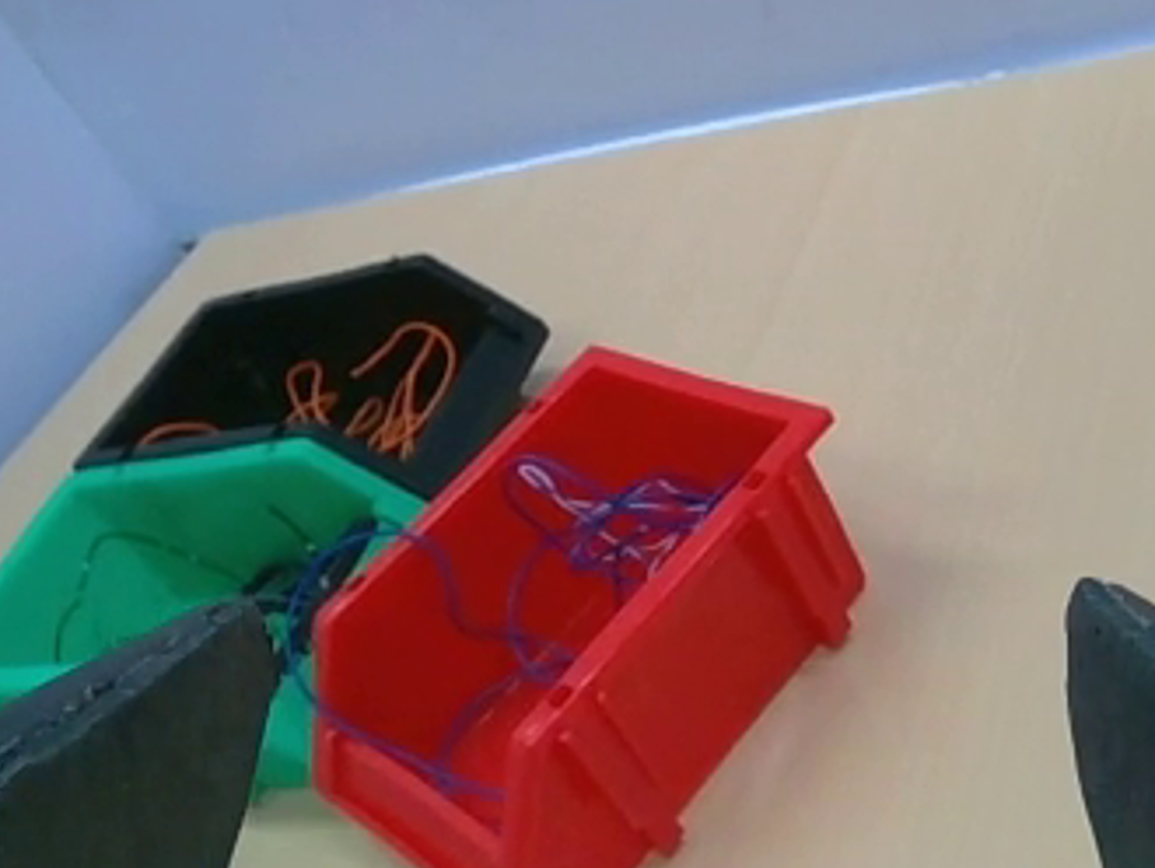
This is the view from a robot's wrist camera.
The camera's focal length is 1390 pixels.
To centre the green bin seen at column 138, row 540 in a zoomed-in view, which direction should the view window pan, right or left?
Answer: left
If the image were mistakenly rotated a full 360 degrees, which side of centre would the green bin seen at column 138, row 540 land on, left or right?
Answer: left
Does the part of the black bin seen at column 397, row 365 lie within pixel columns width / 2 to width?
Answer: no
